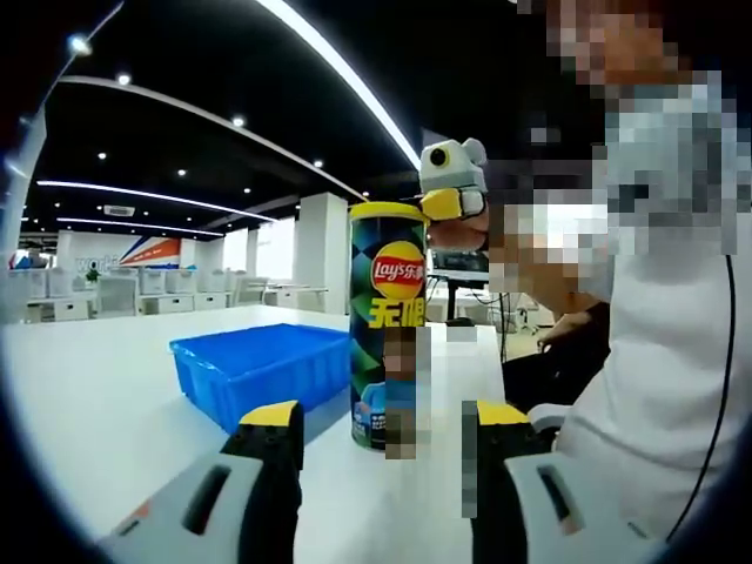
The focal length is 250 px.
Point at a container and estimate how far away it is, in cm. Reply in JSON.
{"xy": [388, 269], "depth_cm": 18.1}
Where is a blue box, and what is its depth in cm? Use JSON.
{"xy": [286, 373], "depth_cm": 21.3}
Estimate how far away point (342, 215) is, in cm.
479.9
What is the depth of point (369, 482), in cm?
14.7
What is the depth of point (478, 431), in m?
0.08
